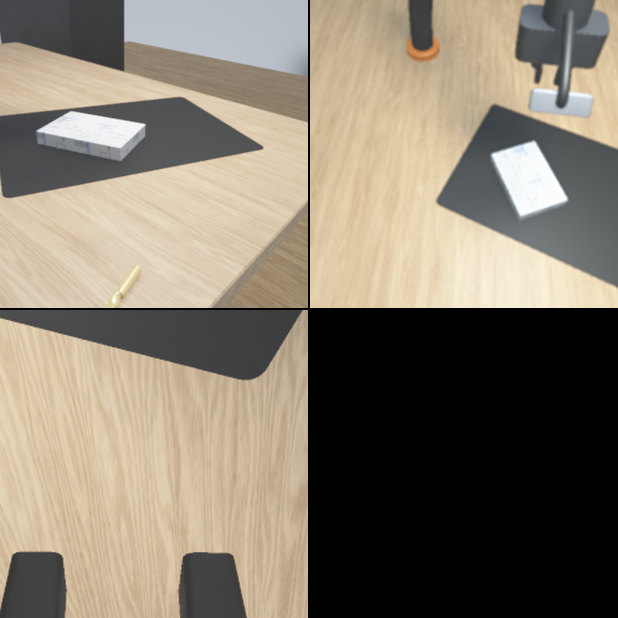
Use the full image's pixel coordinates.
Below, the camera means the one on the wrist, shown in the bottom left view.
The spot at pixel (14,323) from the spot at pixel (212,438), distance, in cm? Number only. 14.9
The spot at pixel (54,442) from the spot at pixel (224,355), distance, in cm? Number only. 12.5
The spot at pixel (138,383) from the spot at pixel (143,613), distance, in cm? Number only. 26.4
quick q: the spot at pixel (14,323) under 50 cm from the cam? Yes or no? Yes
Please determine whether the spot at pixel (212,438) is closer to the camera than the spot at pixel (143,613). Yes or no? Yes
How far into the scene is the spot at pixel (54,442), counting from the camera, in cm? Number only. 45.0
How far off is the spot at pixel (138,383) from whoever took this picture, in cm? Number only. 41.7
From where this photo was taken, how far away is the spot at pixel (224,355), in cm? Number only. 40.3
